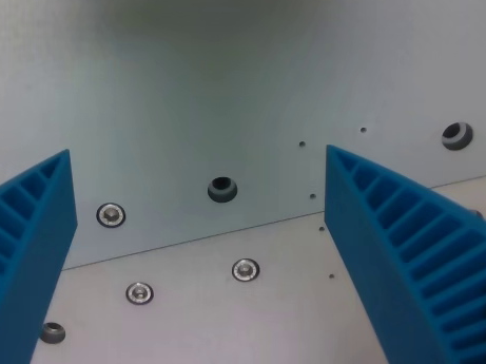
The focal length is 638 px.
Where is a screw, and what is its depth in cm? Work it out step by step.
Location: (111, 214)
Edge pixels: (96, 215), (124, 215)
Size in pixels = 124 - 96 = 28 px
Actual size ≈ 1.7 cm
Depth = focal length · actual size / size in pixels = 638 · 1.7 / 28 = 38.7 cm
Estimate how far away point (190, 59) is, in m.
0.342
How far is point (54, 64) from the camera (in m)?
0.339
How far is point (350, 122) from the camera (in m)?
0.363
